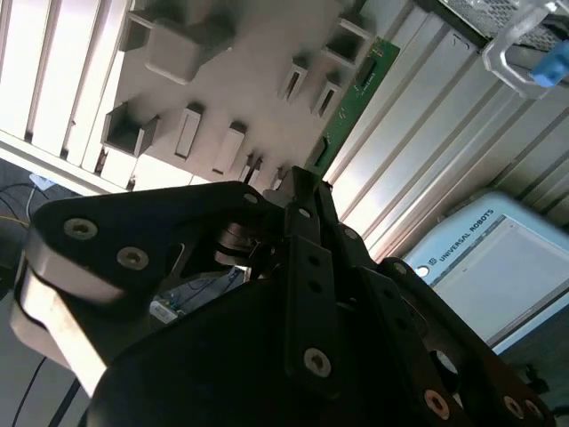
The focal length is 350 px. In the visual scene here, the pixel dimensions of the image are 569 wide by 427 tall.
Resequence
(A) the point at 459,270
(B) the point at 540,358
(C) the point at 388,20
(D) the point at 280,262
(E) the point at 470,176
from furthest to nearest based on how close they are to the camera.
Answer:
(B) the point at 540,358 → (A) the point at 459,270 → (E) the point at 470,176 → (C) the point at 388,20 → (D) the point at 280,262

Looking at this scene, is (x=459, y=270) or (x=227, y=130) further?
(x=459, y=270)

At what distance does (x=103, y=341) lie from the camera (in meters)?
0.067

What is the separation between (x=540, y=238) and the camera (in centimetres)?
40.4

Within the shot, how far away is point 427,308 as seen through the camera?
0.110 meters

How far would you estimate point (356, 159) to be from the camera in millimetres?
389

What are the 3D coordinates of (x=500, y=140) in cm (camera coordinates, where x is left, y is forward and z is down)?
(-23.1, 37.1, -7.4)

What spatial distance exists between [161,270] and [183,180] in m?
0.352

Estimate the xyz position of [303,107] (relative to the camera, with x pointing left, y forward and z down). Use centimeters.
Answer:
(-2.1, 35.5, -10.4)

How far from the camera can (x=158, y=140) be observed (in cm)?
37.9

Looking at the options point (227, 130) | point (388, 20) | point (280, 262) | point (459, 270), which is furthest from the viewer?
point (459, 270)

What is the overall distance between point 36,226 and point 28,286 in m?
0.015

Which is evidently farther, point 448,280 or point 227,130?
point 448,280

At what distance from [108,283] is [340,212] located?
373mm

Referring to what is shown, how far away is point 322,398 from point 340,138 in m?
0.118

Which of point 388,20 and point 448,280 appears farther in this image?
point 448,280

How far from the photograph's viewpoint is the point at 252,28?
318 millimetres

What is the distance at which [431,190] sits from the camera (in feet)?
1.330

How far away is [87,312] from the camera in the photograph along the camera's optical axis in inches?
2.77

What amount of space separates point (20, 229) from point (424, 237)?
1.653 metres

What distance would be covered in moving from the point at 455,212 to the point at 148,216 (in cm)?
37.7

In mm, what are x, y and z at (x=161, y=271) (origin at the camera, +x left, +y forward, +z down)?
(26, 76, 13)

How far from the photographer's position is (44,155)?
0.400 m
